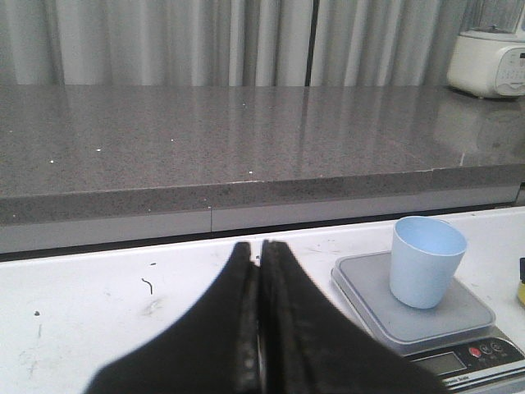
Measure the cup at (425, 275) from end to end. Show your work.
True span: about 10.1 cm
Edges: (422, 308), (432, 218)
Apparent span = sqrt((432 - 422)^2 + (308 - 218)^2) = 91 px
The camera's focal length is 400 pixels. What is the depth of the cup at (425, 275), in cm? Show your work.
Depth = focal length * true span / apparent span = 400 * 10.1 / 91 = 44.4 cm
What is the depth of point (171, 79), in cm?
117.9
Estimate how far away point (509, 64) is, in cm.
112.9
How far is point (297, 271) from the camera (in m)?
0.098
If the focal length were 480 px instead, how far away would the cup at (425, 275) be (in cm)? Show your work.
Depth = focal length * true span / apparent span = 480 * 10.1 / 91 = 53.3 cm
